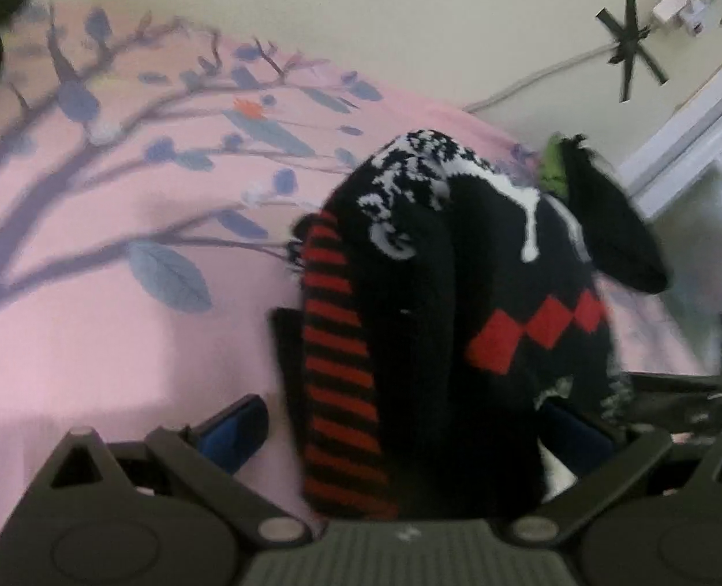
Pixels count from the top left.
The 3D distance between the pink floral bed sheet at (80, 337) and the point at (202, 403) comes to 5.2 cm.
Of the point at (202, 403) and the point at (637, 435), the one sitting further away is the point at (202, 403).
The z-distance from the camera to the pink floral bed sheet at (80, 337) is 13.1 cm.
In this image, the depth of the point at (512, 47) is roughly 42.4 cm.
From the lens, the point at (583, 160) is about 47.4 cm away.
The estimated depth of the point at (182, 8) from the camera is 30.0 cm.
